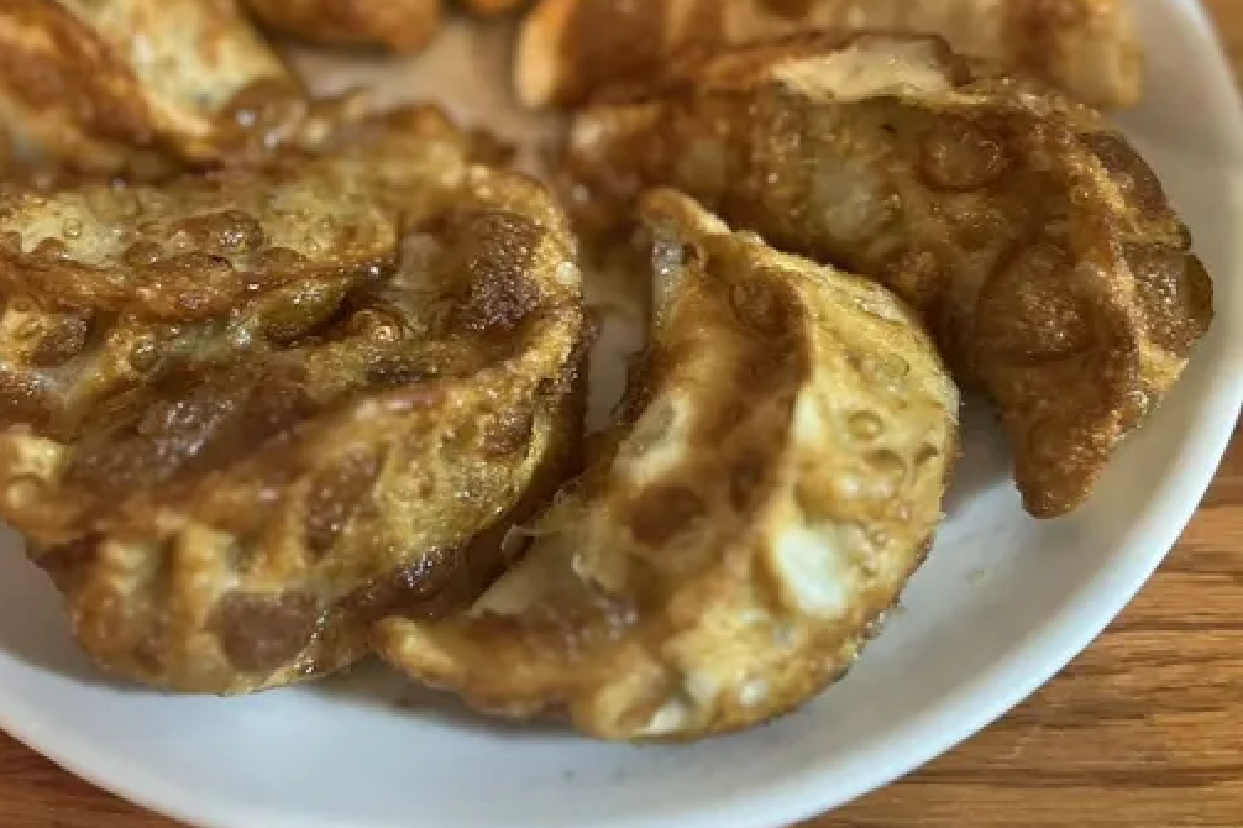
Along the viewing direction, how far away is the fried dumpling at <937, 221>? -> Maybe 13.7 in.
